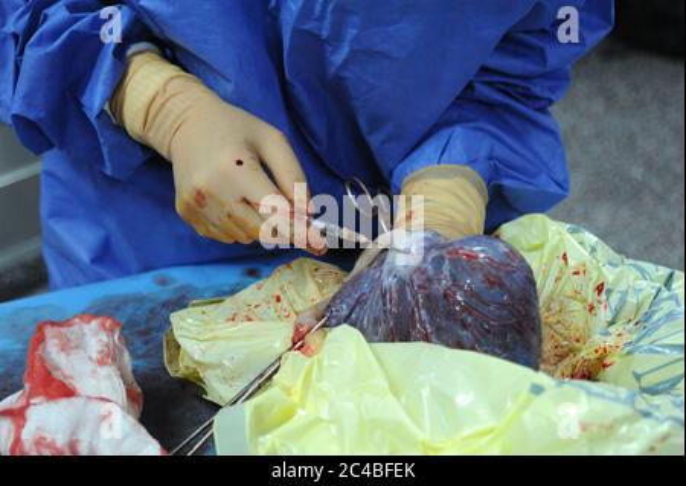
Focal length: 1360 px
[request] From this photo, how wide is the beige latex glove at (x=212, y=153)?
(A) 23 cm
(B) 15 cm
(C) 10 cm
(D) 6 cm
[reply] (C)
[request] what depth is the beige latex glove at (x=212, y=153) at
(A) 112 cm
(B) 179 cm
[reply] (A)
